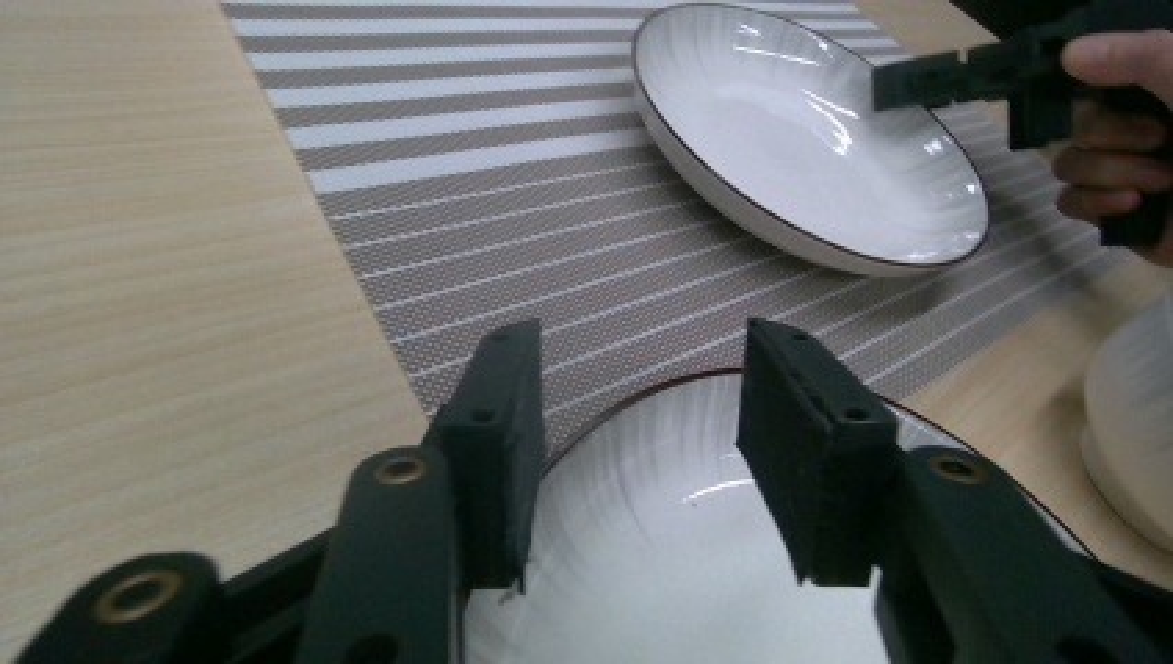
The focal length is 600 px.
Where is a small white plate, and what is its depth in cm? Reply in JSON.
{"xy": [845, 181], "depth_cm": 30.6}
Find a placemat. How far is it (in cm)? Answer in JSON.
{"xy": [515, 214], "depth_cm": 22.2}
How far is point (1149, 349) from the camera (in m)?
0.20
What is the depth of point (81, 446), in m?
0.14
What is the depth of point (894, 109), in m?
0.32
